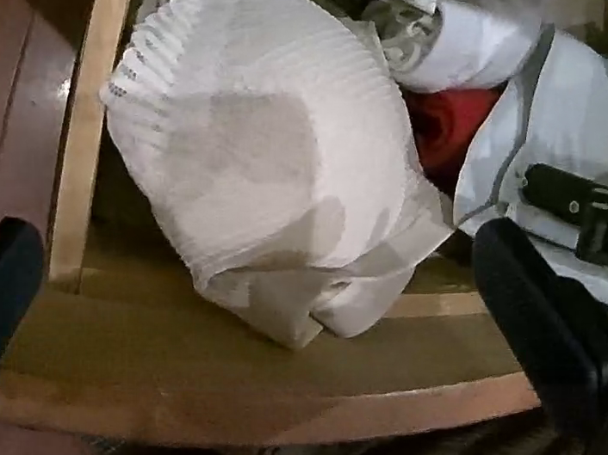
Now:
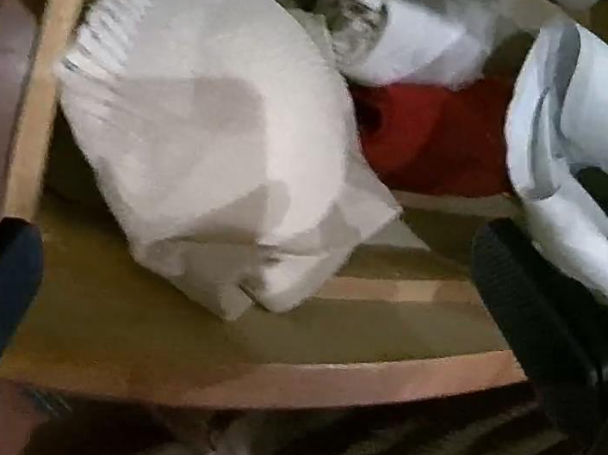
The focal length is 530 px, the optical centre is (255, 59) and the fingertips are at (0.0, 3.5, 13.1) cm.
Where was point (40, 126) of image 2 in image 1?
[88, 154]
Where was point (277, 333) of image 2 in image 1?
[345, 359]
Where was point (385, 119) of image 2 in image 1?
[444, 127]
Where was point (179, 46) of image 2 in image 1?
[227, 63]
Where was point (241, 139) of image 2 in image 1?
[294, 157]
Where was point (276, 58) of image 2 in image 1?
[327, 70]
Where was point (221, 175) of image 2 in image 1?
[276, 196]
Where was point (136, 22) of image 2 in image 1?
[182, 41]
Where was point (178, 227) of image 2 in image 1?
[237, 255]
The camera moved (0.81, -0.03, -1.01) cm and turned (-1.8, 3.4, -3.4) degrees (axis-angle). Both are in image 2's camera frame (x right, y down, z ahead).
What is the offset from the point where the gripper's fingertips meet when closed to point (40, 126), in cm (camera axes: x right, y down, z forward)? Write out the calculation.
Match in image 1: (88, 154)
Lens distortion: too large to triangulate
Depth ≈ 15.6 cm
Right of the camera ≈ -6.7 cm
Down from the camera ≈ 2.1 cm
Offset = (right, down, depth) − fingertips = (-6.7, 2.1, 15.6) − (0.0, 3.5, 13.1) = (-6.7, -1.4, 2.5) cm
Would closing now pinch that exact spot? no
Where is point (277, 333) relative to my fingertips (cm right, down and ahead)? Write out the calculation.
Match in image 1: (345, 359)
Lens distortion: too large to triangulate
Depth ≈ 14.5 cm
Right of the camera ≈ 0.7 cm
Down from the camera ≈ 8.3 cm
Offset = (right, down, depth) − fingertips = (0.7, 8.3, 14.5) − (0.0, 3.5, 13.1) = (0.7, 4.8, 1.4) cm
Would closing now pinch that exact spot? no
